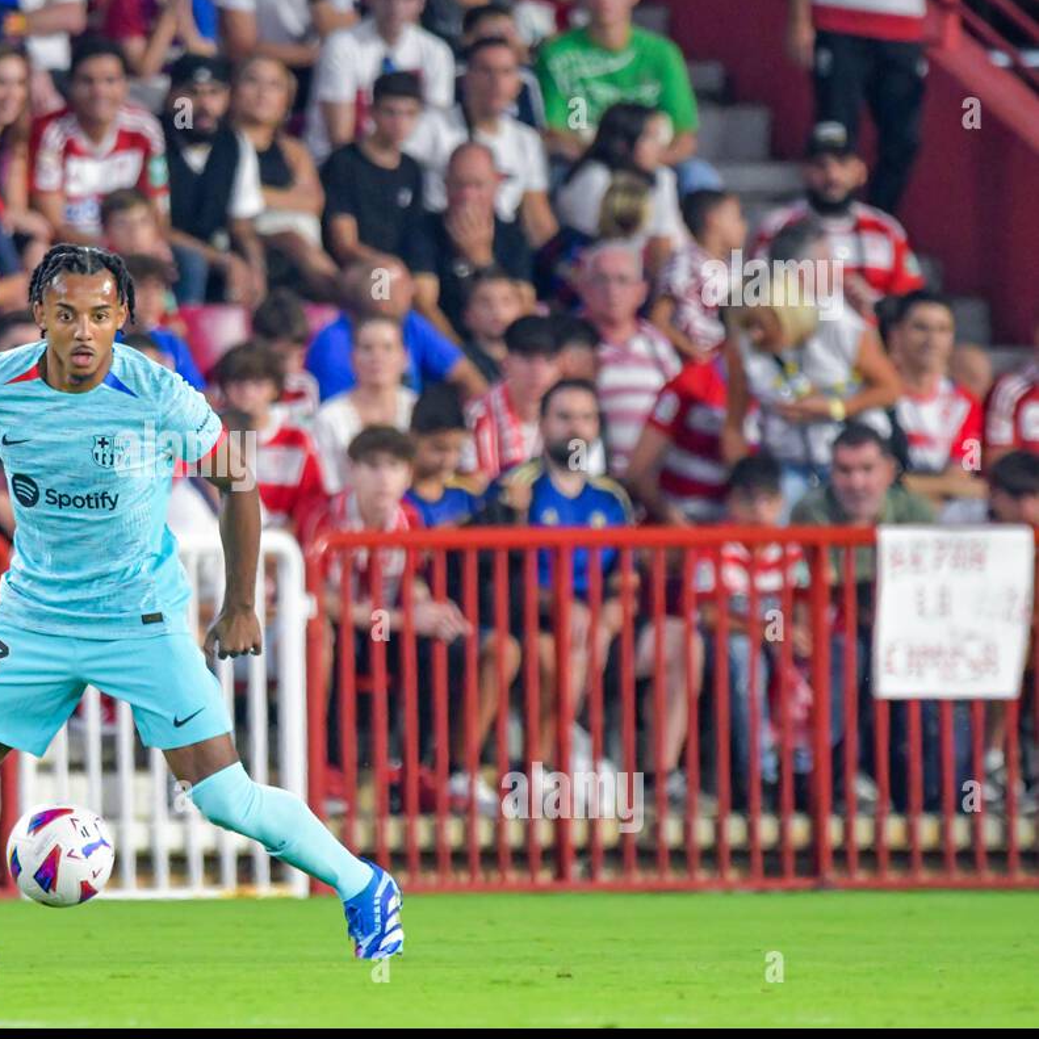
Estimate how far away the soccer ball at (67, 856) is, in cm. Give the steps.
Edge pixels: (6, 856), (114, 856)
True size ≈ 32.1 cm
Size in the image = 114 - 6 = 108 px
Focal length ≈ 3220 px
Depth = focal length · true size / size in the image = 3220 · 32.1 / 108 = 957.1 cm
